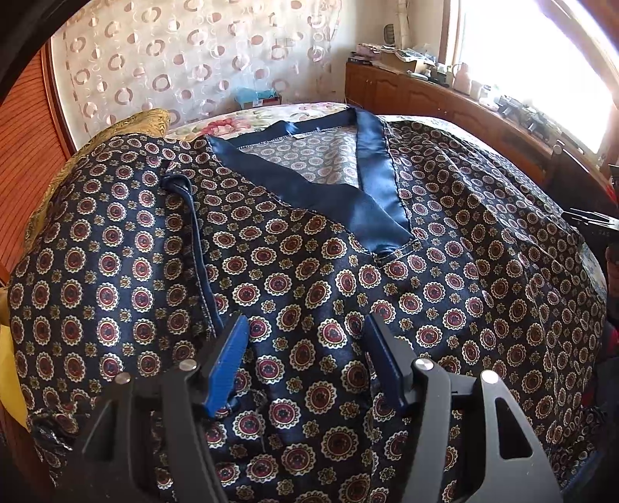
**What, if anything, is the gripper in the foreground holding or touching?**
The gripper's fingers are open and appear to be touching the patterned fabric, without holding anything between them.

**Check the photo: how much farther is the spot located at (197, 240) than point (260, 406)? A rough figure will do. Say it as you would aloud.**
two inches

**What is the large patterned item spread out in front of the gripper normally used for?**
Wearing as clothing

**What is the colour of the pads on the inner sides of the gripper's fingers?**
Blue

